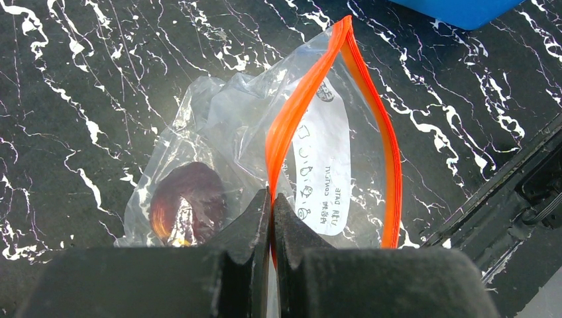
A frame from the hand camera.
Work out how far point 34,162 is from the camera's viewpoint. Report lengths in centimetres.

31.0 cm

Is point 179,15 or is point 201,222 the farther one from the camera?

point 179,15

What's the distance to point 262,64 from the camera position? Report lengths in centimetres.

36.6 cm

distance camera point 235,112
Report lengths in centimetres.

34.8 cm

